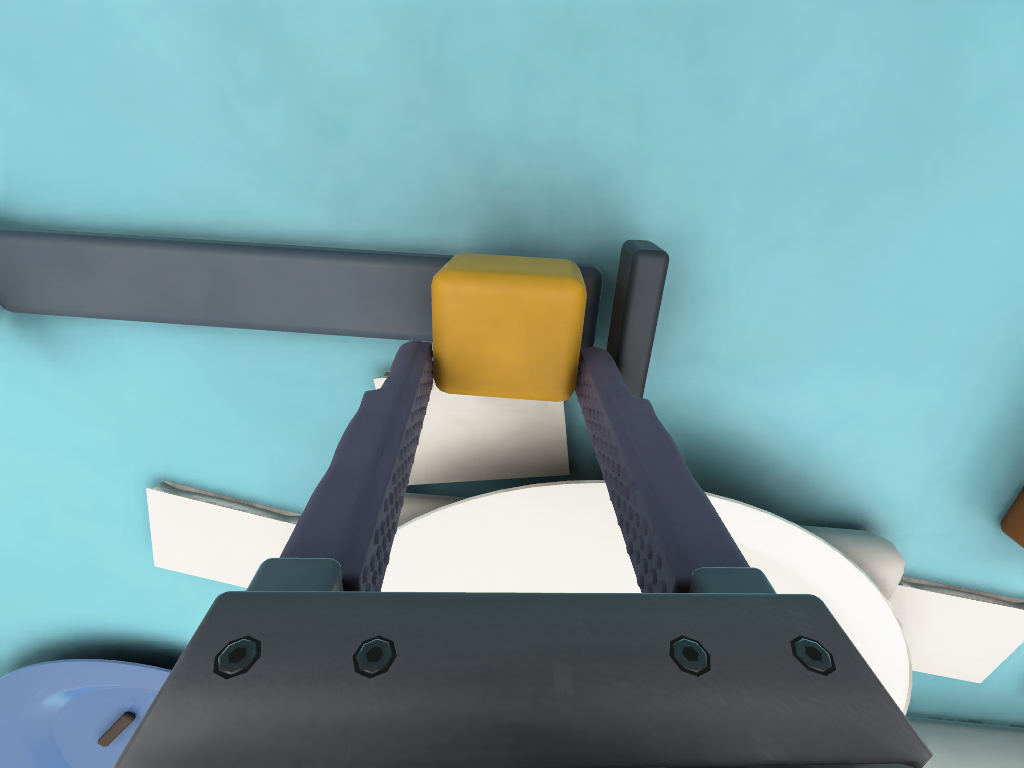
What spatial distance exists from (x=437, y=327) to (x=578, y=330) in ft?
0.149

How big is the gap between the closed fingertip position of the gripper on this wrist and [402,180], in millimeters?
84

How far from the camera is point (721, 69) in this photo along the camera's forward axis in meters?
0.157

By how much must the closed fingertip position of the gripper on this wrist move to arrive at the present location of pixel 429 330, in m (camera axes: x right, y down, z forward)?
(-0.032, -0.015, 0.022)

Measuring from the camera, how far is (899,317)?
0.189m

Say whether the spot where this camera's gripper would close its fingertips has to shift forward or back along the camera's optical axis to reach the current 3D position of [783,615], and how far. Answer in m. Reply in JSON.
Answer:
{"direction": "back", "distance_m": 0.108}

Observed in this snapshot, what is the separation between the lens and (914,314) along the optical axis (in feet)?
0.616

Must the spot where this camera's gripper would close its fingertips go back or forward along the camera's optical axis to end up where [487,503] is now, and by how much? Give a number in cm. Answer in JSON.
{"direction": "forward", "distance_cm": 2.6}

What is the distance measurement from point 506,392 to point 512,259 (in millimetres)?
48

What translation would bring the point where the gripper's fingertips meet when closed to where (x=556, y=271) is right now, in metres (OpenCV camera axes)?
(0.017, -0.029, -0.020)

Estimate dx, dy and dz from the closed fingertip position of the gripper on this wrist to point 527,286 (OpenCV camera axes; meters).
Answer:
(0.007, -0.023, -0.027)

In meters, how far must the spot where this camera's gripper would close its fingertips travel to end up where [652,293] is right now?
0.056

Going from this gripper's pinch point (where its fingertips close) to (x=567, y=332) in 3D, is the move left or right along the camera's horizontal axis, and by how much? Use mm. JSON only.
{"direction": "right", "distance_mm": 20}

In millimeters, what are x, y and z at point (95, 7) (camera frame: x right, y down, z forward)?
(-146, -132, 161)

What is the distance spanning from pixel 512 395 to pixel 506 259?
4.8 cm

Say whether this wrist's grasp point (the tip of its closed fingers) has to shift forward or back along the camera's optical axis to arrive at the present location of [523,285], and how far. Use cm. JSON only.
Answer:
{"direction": "back", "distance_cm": 2.7}

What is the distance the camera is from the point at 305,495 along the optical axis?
24.9cm

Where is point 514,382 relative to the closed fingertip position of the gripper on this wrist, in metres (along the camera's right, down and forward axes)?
(0.003, 0.006, -0.014)

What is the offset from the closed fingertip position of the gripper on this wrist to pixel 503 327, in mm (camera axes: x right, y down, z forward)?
(0, -11, -22)

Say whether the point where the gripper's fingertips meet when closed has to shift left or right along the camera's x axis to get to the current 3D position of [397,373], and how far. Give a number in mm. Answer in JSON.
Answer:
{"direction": "left", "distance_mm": 32}
